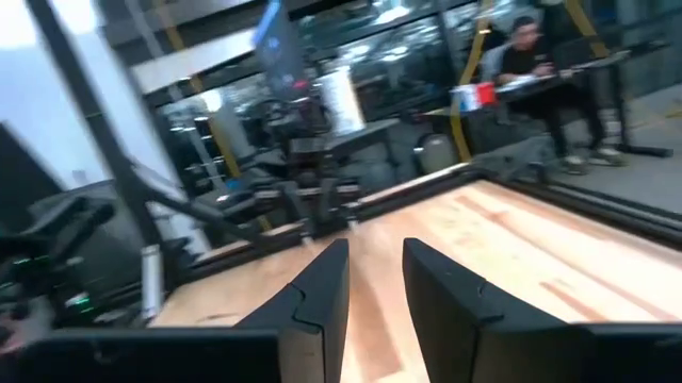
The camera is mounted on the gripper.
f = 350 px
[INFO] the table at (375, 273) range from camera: 54.9 centimetres.
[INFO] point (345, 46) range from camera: 384.9 centimetres.
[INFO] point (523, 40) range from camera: 305.9 centimetres.
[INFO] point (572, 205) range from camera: 53.1 centimetres.
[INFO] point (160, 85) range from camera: 344.4 centimetres.
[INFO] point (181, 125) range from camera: 363.8 centimetres.
